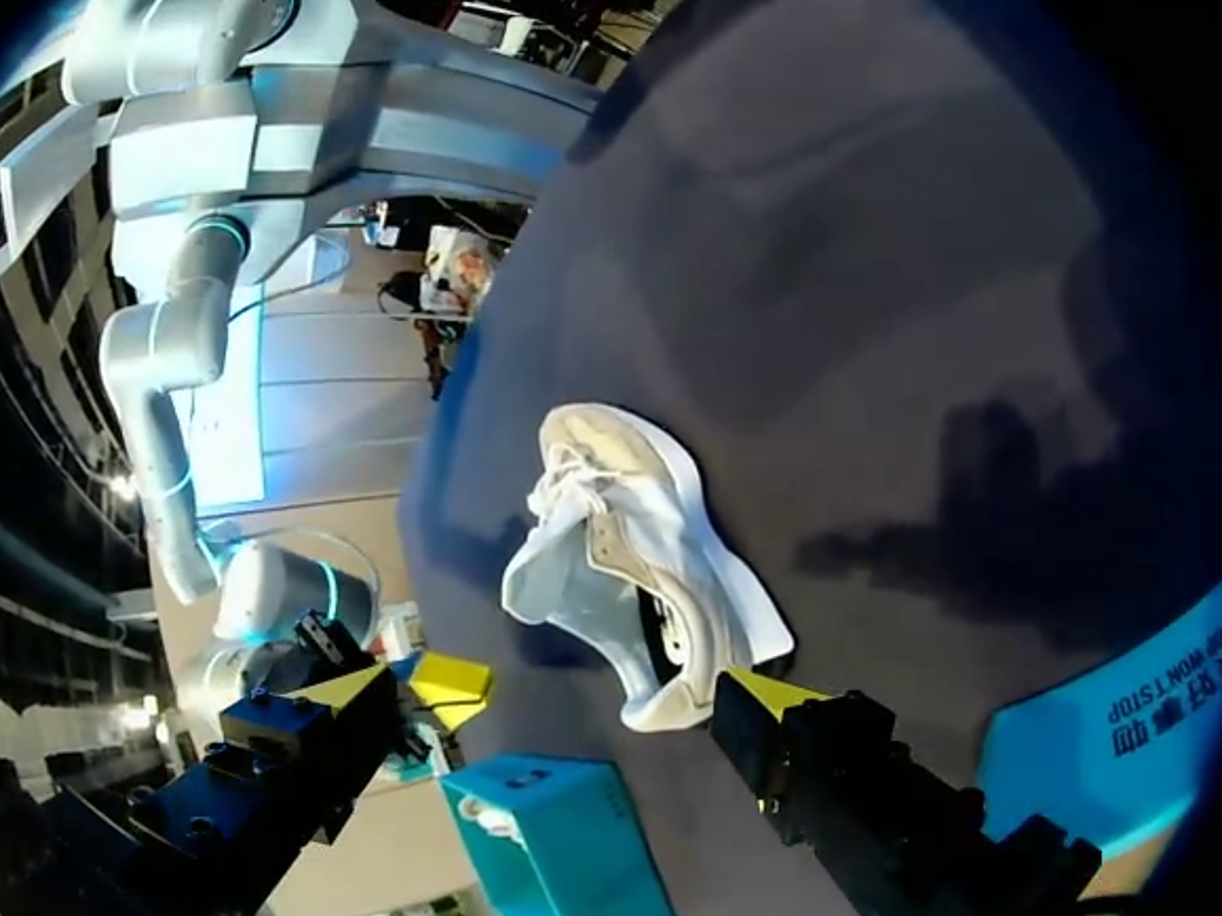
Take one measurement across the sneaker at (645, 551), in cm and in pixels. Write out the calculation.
True span ≈ 14.0 cm
Edge pixels: (554, 623), (706, 505)
Span in pixels = √((706 − 554)² + (623 − 505)²) = 192 px
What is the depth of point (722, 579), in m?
0.29
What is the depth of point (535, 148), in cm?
60.8
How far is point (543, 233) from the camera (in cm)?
46.3
